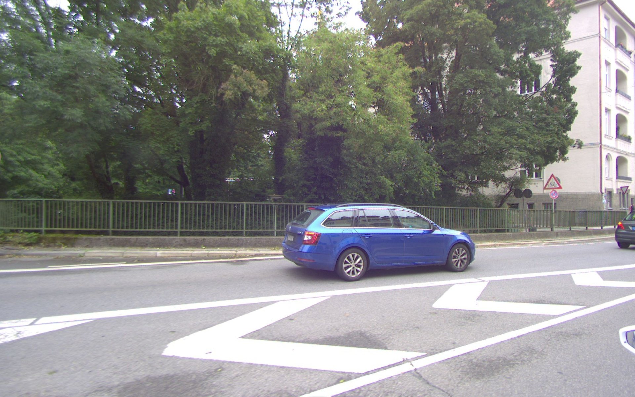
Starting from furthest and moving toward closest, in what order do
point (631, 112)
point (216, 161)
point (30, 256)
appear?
point (631, 112), point (216, 161), point (30, 256)

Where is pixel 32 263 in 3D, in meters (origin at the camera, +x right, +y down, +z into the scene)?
(-6.56, 1.38, 7.45)

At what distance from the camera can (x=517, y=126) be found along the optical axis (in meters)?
17.4

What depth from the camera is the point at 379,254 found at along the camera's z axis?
646 cm

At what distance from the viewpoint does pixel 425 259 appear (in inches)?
271

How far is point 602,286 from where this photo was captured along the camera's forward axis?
6061mm

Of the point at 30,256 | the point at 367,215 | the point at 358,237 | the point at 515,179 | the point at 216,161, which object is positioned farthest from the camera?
the point at 515,179

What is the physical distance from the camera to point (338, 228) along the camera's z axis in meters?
6.24

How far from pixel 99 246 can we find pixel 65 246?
916mm

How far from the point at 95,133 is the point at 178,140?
9.57ft

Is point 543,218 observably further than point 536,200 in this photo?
No

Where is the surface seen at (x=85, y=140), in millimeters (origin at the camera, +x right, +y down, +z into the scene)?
(-7137, -1759, 9896)

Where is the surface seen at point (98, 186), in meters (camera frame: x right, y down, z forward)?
(-10.41, -0.65, 15.30)

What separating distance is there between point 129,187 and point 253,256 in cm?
1201

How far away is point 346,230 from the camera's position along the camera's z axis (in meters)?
6.21

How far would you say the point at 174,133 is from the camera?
12.7 m

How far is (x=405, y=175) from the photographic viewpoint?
18703 mm

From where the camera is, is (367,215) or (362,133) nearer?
(367,215)

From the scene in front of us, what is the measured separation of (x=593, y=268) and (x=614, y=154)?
102ft

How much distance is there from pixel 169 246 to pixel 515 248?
36.2 feet

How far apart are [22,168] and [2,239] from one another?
110 feet

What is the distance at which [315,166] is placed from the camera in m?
16.7

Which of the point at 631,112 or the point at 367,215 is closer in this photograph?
the point at 367,215
